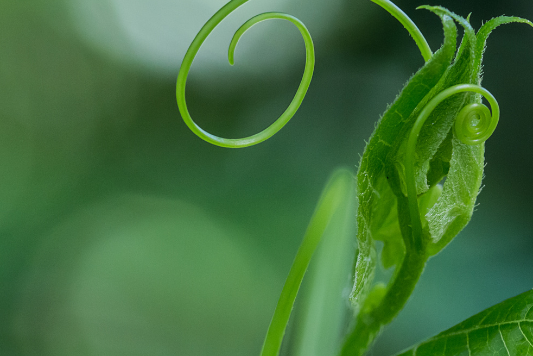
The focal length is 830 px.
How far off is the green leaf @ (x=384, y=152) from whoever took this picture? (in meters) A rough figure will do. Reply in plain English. Along the camera's viewing axis, the green leaf @ (x=384, y=152) is 0.08 meters out.
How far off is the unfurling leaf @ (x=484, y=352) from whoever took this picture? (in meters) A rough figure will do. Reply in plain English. Along the camera's viewing axis, the unfurling leaf @ (x=484, y=352) is 0.08 meters out.
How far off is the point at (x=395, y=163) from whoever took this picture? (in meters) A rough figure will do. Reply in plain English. Along the camera's viewing axis, the point at (x=395, y=163) is 0.08 meters out.
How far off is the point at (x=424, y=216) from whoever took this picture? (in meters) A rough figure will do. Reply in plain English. Along the camera's viewing axis, the point at (x=424, y=216) is 0.08 meters out.
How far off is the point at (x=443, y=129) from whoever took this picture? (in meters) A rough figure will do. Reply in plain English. Along the camera's viewing axis, the point at (x=443, y=129) is 0.08 meters out.
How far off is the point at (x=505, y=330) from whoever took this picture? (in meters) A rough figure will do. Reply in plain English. Along the camera's viewing axis, the point at (x=505, y=330) is 0.08 meters out.
